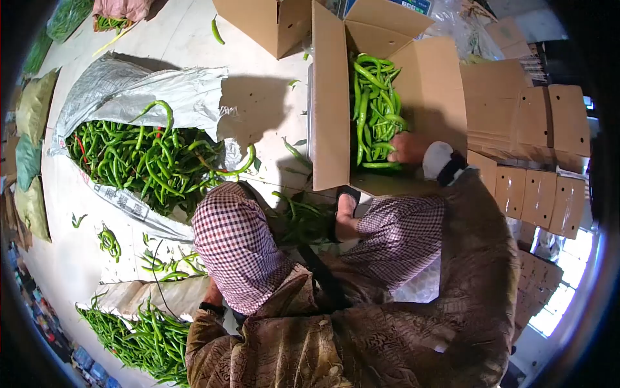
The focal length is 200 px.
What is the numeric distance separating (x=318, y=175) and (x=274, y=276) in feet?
0.674

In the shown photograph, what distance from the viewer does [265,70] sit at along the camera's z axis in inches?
23.99

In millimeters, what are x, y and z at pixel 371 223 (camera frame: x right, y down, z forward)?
(175, 103, 478)

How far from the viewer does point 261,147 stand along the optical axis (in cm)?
64.4

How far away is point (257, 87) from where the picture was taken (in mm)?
612

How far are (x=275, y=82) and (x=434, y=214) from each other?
0.600 m

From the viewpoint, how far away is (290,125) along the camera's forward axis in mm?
639

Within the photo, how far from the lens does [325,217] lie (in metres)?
0.698

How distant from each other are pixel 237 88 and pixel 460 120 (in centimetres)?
67.0

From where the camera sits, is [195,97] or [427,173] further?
[195,97]

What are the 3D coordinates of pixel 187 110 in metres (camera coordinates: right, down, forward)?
(-0.260, -0.163, 0.373)

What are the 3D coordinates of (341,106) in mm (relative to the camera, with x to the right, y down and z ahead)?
(66, -131, 322)

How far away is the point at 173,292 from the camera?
0.561 m

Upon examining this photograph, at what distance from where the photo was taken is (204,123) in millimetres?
380

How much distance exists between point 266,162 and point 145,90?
452 mm

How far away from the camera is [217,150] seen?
0.591 metres

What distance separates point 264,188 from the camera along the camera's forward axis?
659mm

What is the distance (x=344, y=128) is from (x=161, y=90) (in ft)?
1.457

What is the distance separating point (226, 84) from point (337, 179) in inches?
22.29
